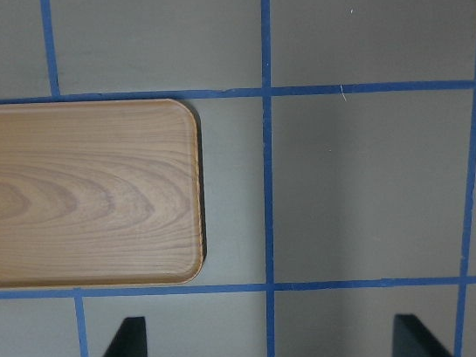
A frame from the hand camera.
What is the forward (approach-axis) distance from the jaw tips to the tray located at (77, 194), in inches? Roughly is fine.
13in

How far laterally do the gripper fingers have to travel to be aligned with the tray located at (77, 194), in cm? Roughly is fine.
20cm to the left

